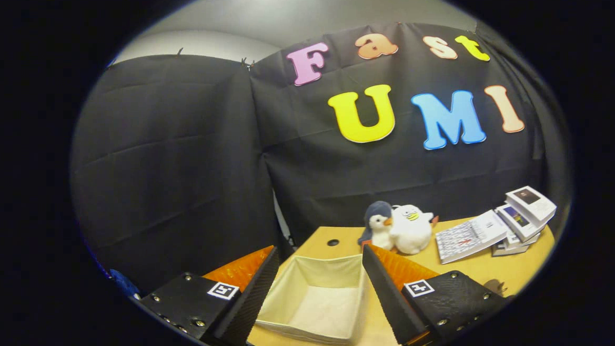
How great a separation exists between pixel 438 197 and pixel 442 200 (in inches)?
1.26

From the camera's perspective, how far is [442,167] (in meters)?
0.64

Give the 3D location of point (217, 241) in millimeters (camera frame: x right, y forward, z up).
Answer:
(-473, 740, -398)

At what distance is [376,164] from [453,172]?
0.40 m

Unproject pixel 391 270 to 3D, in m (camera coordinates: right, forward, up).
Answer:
(0.055, 0.087, -0.074)

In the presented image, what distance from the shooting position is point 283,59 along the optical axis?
92.5 centimetres

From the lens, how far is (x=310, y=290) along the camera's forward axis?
1.269ft

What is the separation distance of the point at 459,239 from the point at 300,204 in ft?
2.88

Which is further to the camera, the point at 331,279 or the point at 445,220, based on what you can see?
the point at 445,220

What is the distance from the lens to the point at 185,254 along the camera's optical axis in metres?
0.59

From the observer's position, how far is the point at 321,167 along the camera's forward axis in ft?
3.11

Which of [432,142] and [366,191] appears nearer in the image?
[432,142]

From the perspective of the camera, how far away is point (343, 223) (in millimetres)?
931

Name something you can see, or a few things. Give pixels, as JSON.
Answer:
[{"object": "desk", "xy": [468, 270]}]

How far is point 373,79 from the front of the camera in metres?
0.73

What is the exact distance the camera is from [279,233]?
42.32 inches

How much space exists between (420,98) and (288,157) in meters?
0.83
